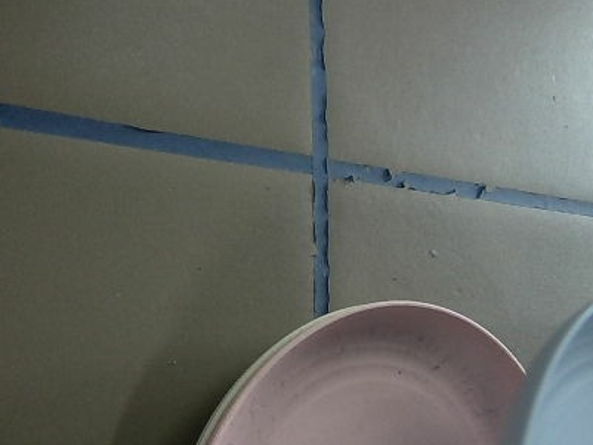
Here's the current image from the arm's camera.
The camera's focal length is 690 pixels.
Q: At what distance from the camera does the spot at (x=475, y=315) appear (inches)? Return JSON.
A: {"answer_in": 16.2}
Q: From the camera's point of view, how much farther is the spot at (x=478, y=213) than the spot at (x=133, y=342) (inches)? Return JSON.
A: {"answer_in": 5.1}
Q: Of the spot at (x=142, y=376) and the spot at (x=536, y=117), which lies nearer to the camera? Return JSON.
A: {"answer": "spot at (x=142, y=376)"}
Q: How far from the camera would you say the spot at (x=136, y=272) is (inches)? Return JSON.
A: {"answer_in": 11.8}
